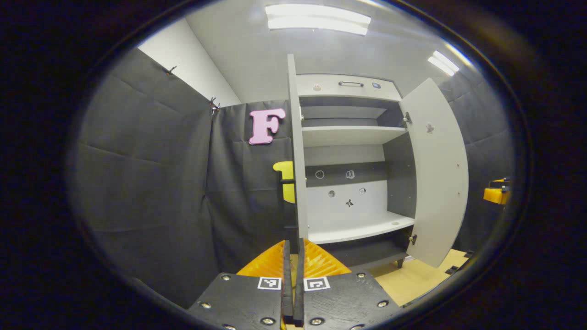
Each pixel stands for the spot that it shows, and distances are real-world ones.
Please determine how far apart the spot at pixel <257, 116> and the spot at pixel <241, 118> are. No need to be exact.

The actual distance between the spot at pixel <257, 116> and the spot at pixel <241, 118> is close to 7 cm.

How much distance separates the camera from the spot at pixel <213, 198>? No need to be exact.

Measured from the camera, the spot at pixel <213, 198> is 53 cm away.

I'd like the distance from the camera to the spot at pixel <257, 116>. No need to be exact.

The picture puts the spot at pixel <257, 116> at a depth of 53 cm.

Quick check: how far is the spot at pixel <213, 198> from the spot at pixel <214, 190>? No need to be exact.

The Euclidean distance from the spot at pixel <213, 198> to the spot at pixel <214, 190> measures 4 cm.

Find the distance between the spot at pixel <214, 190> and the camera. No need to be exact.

Seen from the camera, the spot at pixel <214, 190> lies at a depth of 53 cm.

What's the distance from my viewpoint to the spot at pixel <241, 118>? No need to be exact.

Along the camera's viewing axis, the spot at pixel <241, 118> is 54 cm out.

